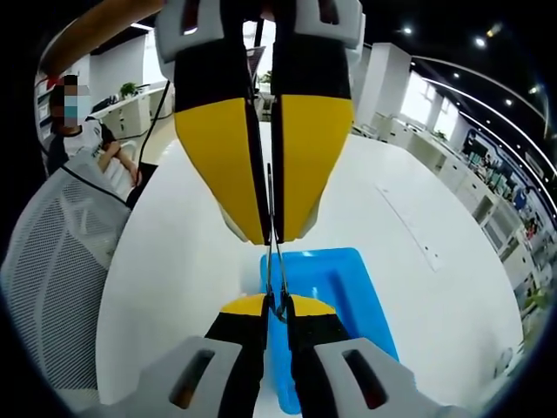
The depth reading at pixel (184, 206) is 298 millimeters.
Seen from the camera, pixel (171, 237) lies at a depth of 247 millimeters.
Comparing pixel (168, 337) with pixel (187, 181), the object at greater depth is pixel (187, 181).
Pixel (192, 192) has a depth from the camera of 330 millimeters.
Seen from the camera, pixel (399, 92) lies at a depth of 2949 millimeters.
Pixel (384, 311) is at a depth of 205 millimeters.
